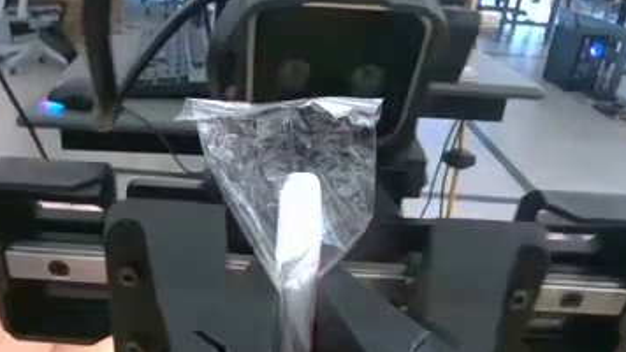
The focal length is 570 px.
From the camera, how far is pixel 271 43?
0.14m

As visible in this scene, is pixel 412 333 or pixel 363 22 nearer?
pixel 412 333

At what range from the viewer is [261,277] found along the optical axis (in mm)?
96

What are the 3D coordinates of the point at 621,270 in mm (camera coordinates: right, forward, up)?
(87, 170, -27)

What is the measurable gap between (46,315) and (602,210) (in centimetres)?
16.0

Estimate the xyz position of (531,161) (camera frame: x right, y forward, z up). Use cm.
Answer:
(122.0, 336.3, 8.2)

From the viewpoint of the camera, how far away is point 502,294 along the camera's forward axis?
0.447 ft

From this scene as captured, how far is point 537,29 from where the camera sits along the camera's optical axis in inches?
207.96

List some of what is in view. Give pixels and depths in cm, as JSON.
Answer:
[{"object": "wrapped toothbrush", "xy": [292, 243], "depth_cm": 10.2}]

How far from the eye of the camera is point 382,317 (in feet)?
0.27

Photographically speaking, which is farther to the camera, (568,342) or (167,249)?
(568,342)

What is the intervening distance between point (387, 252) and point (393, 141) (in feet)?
0.10

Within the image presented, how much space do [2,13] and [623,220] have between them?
15.985 feet

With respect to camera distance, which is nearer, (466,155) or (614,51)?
(466,155)

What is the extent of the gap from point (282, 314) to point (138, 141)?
0.78 meters

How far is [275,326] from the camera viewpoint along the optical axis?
0.257 ft

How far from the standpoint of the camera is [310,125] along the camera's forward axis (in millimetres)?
123

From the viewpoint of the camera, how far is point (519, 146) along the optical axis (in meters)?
3.56
